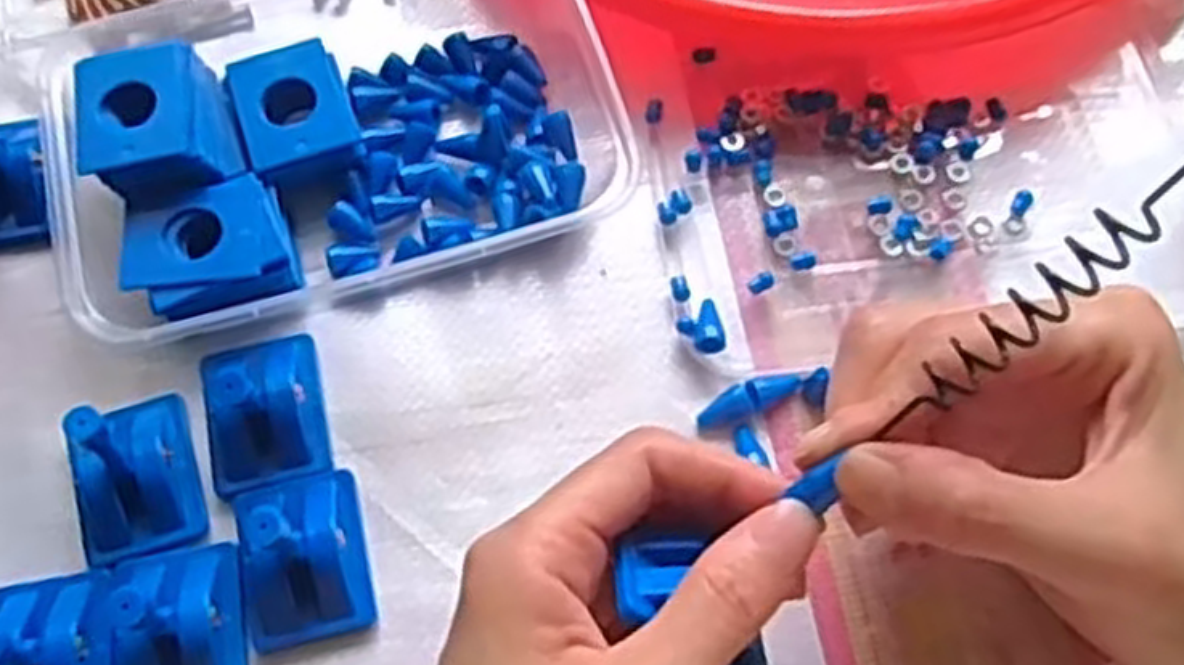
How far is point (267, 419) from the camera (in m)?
0.346
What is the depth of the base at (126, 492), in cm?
33.5
